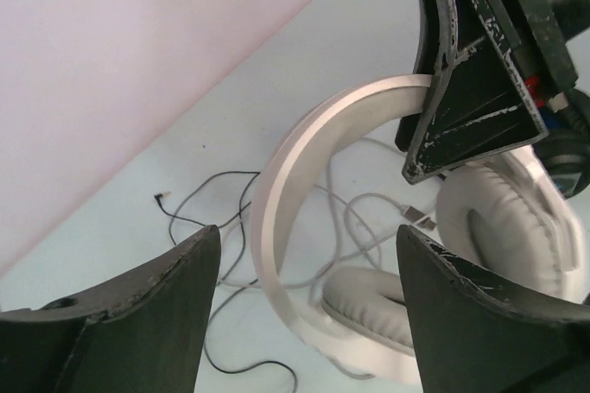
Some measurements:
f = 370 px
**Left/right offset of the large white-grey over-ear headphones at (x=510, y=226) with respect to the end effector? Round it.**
Right 11 centimetres.

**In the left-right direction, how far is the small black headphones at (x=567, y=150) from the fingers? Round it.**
Right 29 centimetres.

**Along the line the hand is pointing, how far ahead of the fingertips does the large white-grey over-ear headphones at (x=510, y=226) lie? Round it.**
About 3 centimetres.

